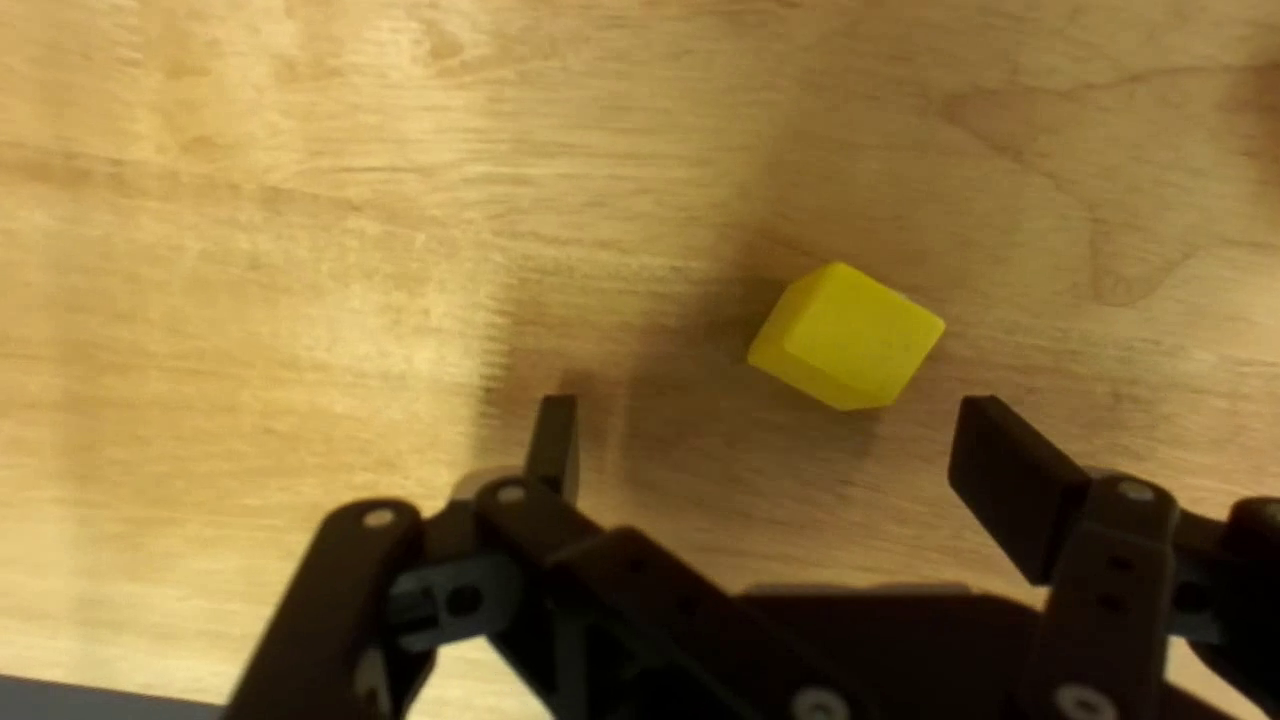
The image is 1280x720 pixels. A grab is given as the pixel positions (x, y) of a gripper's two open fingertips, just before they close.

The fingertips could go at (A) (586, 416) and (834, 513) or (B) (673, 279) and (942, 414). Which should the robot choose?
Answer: B

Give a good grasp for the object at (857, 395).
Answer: [[732, 274], [914, 378]]

